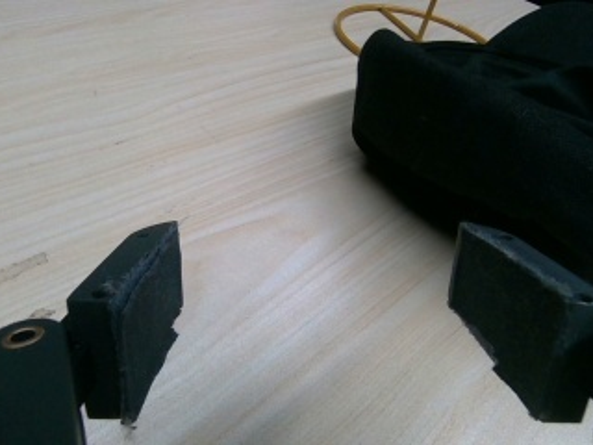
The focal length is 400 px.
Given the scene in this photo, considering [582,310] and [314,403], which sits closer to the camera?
[582,310]

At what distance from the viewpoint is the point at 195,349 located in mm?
149

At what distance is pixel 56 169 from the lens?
19.6cm

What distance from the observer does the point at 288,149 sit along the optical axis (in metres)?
0.241

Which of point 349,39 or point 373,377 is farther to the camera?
point 349,39

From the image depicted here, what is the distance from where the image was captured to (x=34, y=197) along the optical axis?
0.600 feet

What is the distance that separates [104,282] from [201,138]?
6.92 inches

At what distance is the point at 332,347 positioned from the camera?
159mm

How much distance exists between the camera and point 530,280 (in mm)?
77

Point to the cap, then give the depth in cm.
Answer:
[536, 139], 16.8 cm

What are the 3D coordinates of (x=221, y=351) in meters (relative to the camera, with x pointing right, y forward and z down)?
(-0.028, 0.150, 0.048)

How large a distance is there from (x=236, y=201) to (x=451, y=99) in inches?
4.41

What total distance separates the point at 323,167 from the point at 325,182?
1.3 cm

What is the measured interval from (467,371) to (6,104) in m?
0.274

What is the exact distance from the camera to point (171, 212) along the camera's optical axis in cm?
19.1

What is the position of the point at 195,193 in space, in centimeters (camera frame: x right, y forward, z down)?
(-5.1, 20.2, -1.5)

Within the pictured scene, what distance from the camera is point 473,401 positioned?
0.155 m

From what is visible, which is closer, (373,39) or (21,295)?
(21,295)
